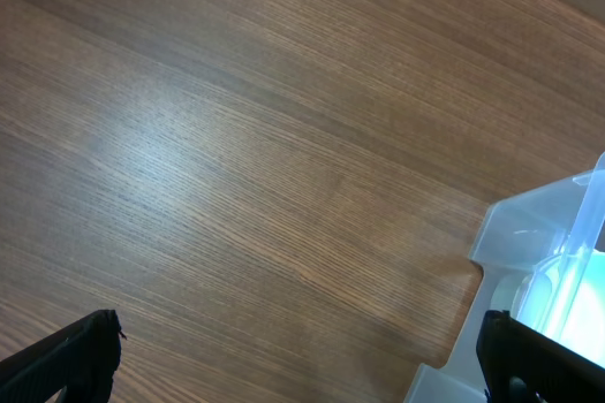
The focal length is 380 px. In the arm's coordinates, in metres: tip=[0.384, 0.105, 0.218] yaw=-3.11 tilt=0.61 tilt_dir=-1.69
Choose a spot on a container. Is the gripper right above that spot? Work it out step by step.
Container: pixel (571, 252)
Spot straight below the gripper: (271, 275)
Error right in the image ≈ 0.168 m
Error up in the image ≈ 0.022 m
Image right, in the arm's axes = (cos(yaw), sin(yaw)) = (cos(-3.11), sin(-3.11)) = (-1.000, -0.032)
Image up, in the arm's axes = (-sin(yaw), cos(yaw)) = (0.032, -1.000)
Move = error right × image right + error up × image up = 0.168 × (-1.000, -0.032) + 0.022 × (0.032, -1.000) = (-0.167, -0.027) m
New position = tip + move = (0.384, 0.105) + (-0.167, -0.027) = (0.217, 0.078) m
Length of the move = √((-0.167)² + (-0.027)²) = 0.169 m
Lined up (within 0.02 m)? 0.169 ≥ 0.02, so no
